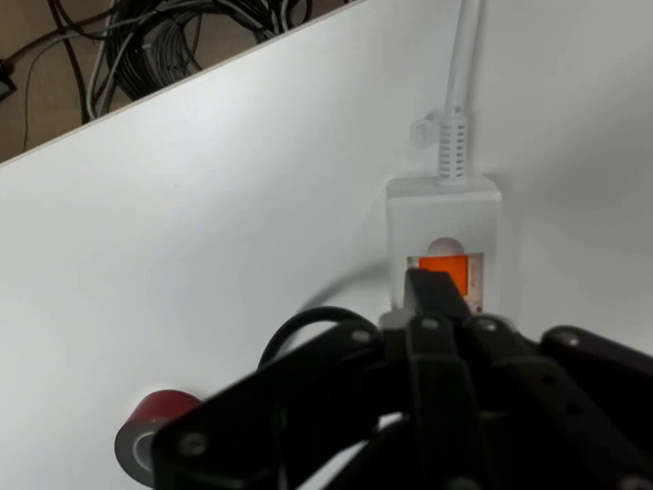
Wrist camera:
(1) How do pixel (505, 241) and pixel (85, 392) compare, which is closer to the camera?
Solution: pixel (505, 241)
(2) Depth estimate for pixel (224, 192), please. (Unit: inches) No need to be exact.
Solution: 10in
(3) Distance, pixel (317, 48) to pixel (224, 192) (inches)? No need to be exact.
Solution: 3in
